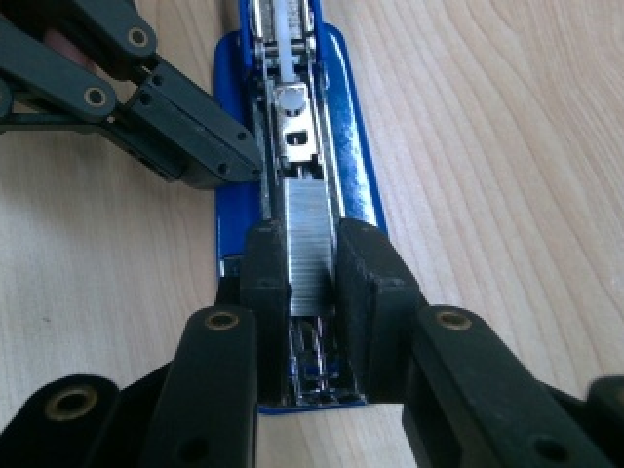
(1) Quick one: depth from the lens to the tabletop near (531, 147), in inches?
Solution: 6.4
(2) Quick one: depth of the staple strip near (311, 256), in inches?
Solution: 3.7
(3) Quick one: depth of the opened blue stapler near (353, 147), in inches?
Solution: 5.7
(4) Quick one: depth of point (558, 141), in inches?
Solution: 6.4
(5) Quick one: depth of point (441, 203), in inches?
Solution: 6.1
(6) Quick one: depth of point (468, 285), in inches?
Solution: 5.9
